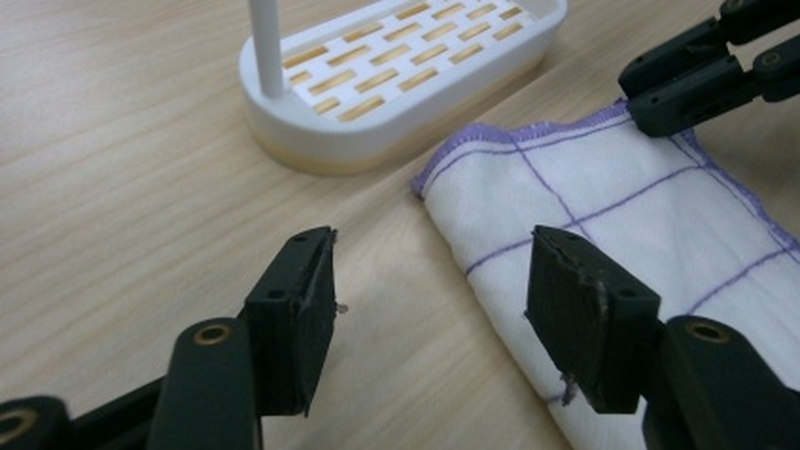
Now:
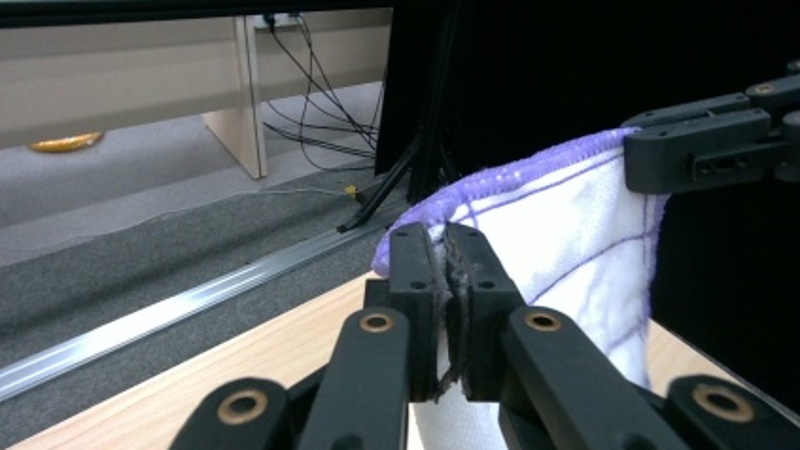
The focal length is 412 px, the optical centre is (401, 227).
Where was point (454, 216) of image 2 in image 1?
moved
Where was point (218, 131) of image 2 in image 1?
out of view
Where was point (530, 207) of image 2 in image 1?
moved
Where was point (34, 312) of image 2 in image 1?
out of view
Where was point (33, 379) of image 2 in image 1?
out of view
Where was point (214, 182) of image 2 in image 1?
out of view
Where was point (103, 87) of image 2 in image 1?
out of view
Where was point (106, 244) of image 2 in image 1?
out of view
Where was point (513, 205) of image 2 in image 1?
moved
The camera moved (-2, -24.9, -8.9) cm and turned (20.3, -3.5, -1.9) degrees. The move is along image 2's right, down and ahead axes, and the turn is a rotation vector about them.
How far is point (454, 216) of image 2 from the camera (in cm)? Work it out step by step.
In image 1: it moved, so can't triangulate
Depth ≈ 12.4 cm
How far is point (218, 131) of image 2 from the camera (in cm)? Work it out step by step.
In image 1: out of view, so can't triangulate
Depth ≈ 183.7 cm
